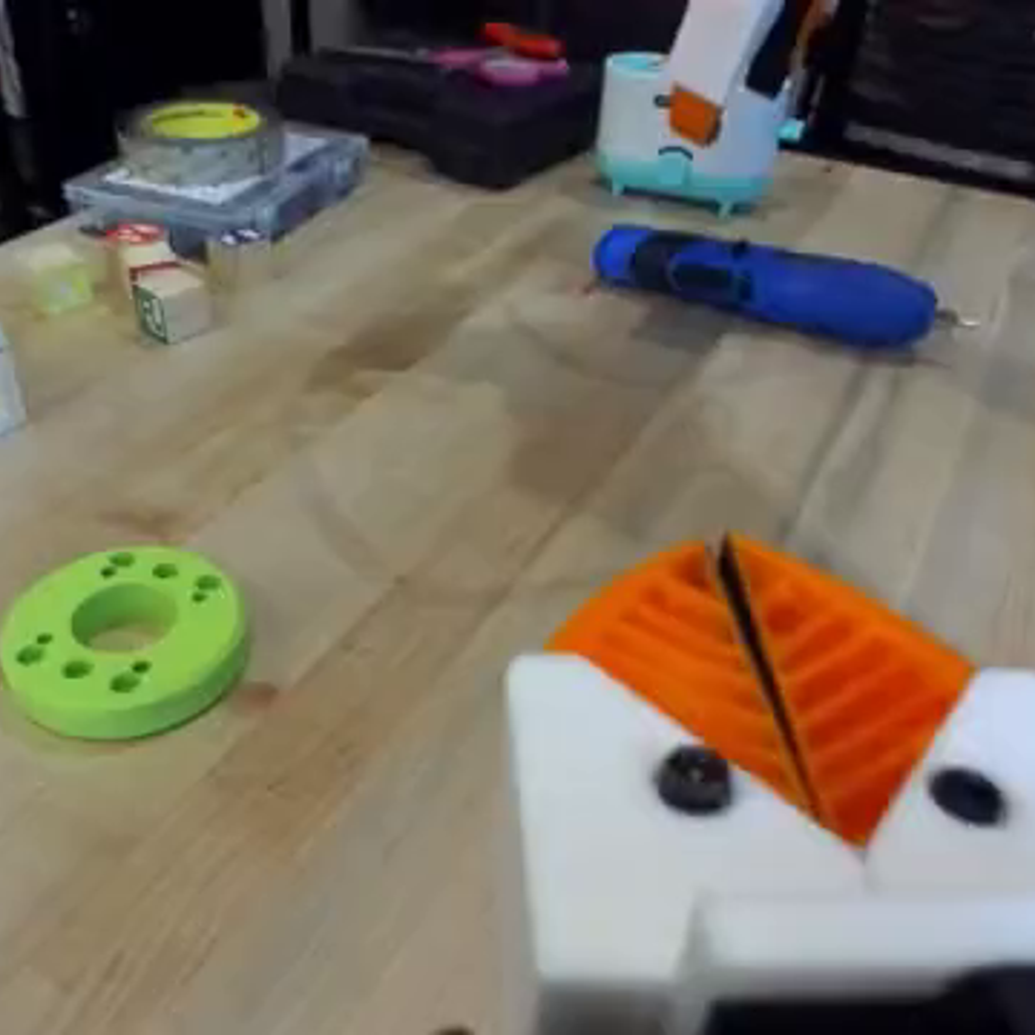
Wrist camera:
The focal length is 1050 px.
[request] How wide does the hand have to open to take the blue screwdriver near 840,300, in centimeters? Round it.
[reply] 4 centimeters
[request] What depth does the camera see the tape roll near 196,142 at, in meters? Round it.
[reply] 0.69 meters
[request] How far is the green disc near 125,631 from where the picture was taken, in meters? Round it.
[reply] 0.41 meters
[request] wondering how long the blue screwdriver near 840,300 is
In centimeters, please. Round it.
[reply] 20 centimeters
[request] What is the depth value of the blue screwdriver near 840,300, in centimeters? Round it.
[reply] 61 centimeters
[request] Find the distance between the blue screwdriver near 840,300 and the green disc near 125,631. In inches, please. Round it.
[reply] 17 inches
